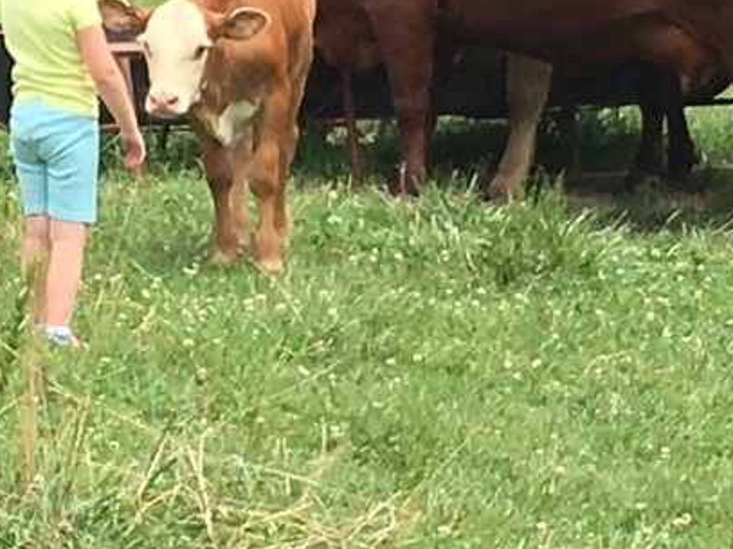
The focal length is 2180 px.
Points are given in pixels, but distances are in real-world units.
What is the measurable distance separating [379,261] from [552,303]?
83 centimetres

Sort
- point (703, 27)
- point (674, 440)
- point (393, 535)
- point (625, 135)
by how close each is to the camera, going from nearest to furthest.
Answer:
point (393, 535) < point (674, 440) < point (703, 27) < point (625, 135)

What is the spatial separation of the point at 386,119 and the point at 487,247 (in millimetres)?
3883

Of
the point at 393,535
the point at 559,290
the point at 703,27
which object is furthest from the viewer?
the point at 703,27

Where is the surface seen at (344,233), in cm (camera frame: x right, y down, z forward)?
(-9, -18, 942)

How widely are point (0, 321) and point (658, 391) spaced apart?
2.21m

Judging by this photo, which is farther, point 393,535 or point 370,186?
point 370,186

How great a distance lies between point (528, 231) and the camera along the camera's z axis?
29.1 feet

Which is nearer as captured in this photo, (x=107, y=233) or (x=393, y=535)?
(x=393, y=535)

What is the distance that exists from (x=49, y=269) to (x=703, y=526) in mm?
2298

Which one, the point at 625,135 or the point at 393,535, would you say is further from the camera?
the point at 625,135

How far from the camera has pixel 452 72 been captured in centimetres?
1222

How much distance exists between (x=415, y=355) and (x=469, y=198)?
2408 millimetres

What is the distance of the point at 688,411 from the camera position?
7.18 metres

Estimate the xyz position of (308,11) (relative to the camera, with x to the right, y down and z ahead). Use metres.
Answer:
(-0.25, -1.13, 9.32)

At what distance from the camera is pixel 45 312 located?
23.3 ft

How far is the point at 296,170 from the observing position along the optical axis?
11.7 meters

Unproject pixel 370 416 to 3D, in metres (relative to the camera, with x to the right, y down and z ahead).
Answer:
(0.01, 0.43, 6.59)

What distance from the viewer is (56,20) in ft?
23.2

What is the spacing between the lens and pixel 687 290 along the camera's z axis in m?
8.91

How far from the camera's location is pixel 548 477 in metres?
6.25

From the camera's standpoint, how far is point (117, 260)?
852 cm

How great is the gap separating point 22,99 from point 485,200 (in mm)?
4718
